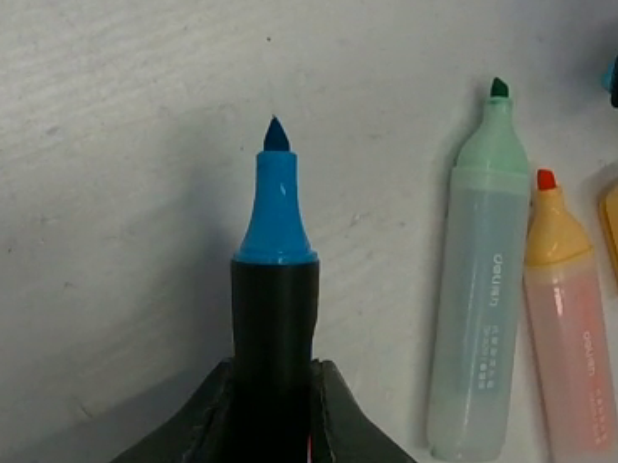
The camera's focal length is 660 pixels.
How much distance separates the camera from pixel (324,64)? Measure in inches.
6.4
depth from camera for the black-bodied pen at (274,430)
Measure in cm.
12.2
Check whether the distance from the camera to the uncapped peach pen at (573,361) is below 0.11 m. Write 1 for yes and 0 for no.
0
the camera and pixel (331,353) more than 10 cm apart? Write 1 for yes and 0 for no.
1
